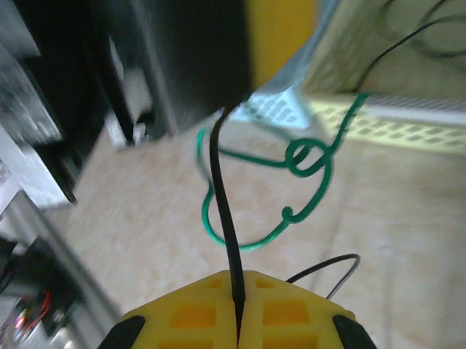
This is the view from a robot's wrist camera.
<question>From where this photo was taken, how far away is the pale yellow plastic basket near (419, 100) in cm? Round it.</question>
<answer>Around 21 cm.</answer>
